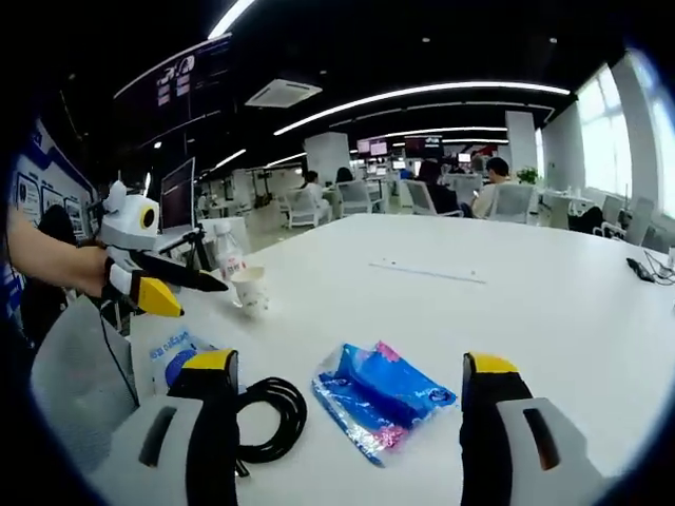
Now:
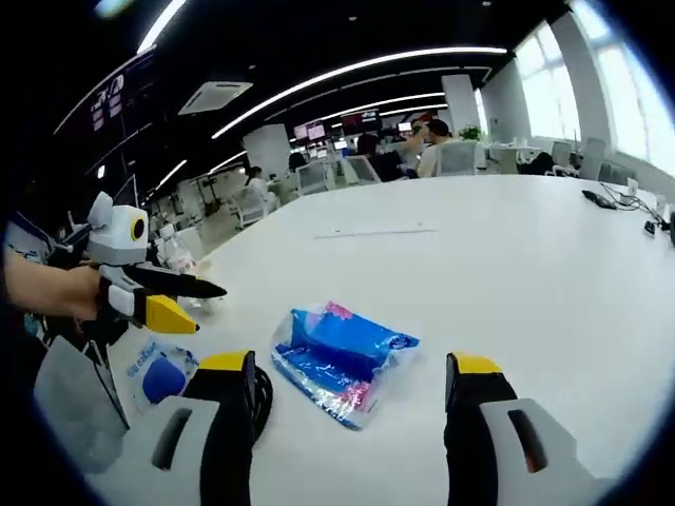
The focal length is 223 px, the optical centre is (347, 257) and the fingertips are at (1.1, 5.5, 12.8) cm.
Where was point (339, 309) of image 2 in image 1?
[387, 350]
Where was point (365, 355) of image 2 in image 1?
[407, 404]
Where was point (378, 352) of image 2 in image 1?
[419, 402]
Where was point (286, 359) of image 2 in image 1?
[327, 389]
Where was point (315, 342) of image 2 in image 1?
[361, 379]
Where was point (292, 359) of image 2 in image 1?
[334, 390]
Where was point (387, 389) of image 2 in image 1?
[422, 438]
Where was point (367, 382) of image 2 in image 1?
[404, 427]
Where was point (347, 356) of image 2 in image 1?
[391, 401]
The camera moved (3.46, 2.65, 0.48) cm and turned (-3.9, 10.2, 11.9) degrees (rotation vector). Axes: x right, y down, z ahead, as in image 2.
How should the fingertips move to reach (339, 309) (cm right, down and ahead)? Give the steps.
Same point in image 1: (387, 350)
Lens distortion: too large to triangulate
Estimated depth ≈ 26.6 cm
Right of the camera ≈ -1.0 cm
Down from the camera ≈ 6.4 cm
From the fingertips = (right, down, depth) - fingertips = (-1.0, 6.4, 26.6) - (1.1, 5.5, 12.8) = (-2.1, 0.9, 13.8) cm
If I closed now, would that point be between the fingertips? no
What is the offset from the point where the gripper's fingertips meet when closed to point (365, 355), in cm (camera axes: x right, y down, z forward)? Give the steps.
Same point in image 1: (407, 404)
Lens distortion: too large to triangulate
Estimated depth ≈ 16.9 cm
Right of the camera ≈ 1.5 cm
Down from the camera ≈ 8.1 cm
From the fingertips = (right, down, depth) - fingertips = (1.5, 8.1, 16.9) - (1.1, 5.5, 12.8) = (0.4, 2.6, 4.1) cm
If I closed now, would that point be between the fingertips? no
